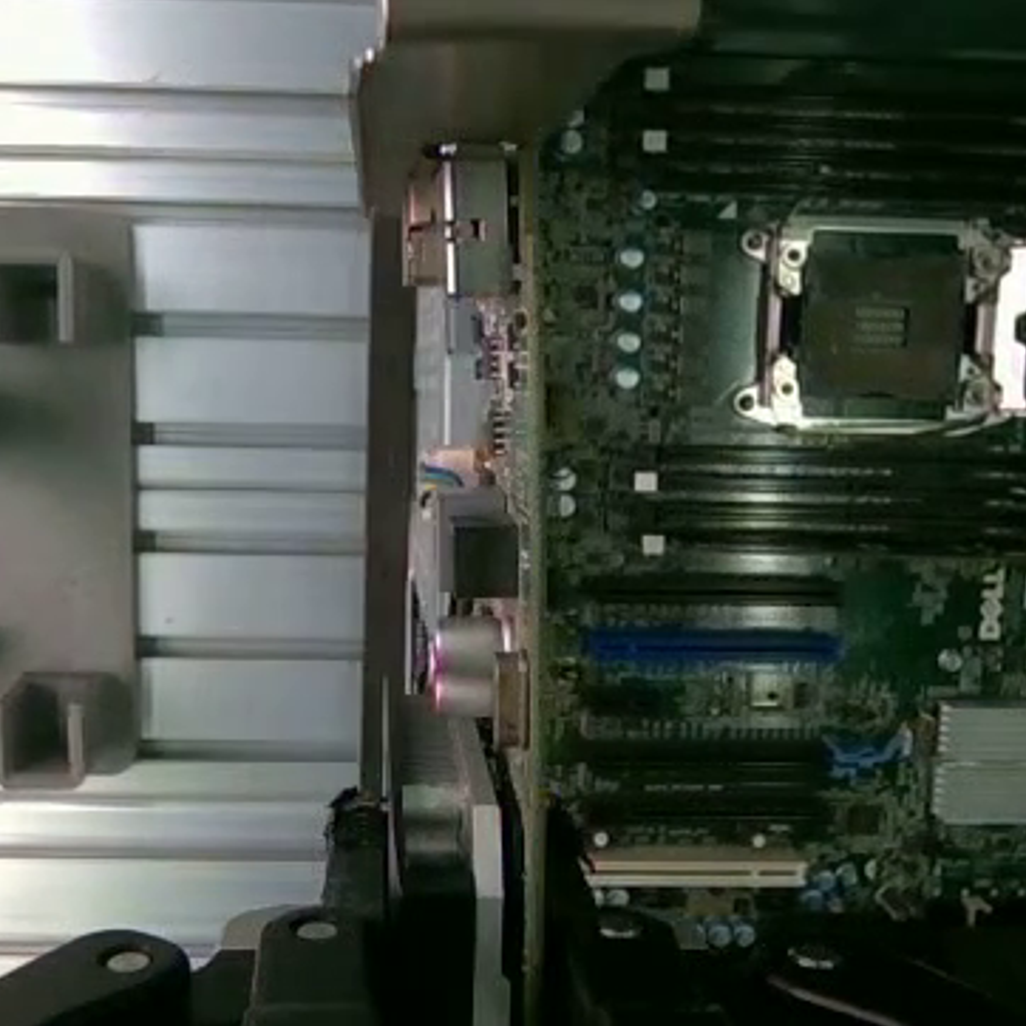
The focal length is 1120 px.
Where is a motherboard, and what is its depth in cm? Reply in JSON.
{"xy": [871, 412], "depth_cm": 39.7}
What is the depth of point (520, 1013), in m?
0.118
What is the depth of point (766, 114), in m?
0.383
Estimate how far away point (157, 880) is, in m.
0.427
